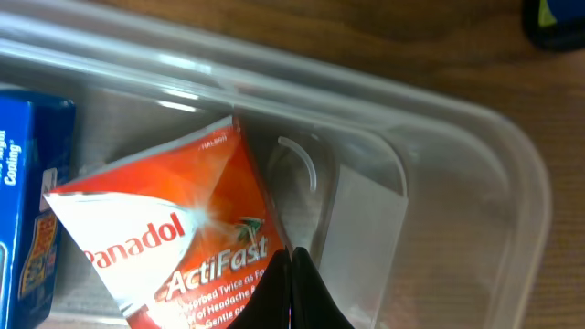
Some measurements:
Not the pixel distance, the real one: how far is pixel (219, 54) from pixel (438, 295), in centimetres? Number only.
17.4
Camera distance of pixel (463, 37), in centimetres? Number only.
14.7
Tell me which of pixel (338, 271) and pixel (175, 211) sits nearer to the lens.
pixel (175, 211)
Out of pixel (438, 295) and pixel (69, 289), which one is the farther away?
pixel (438, 295)
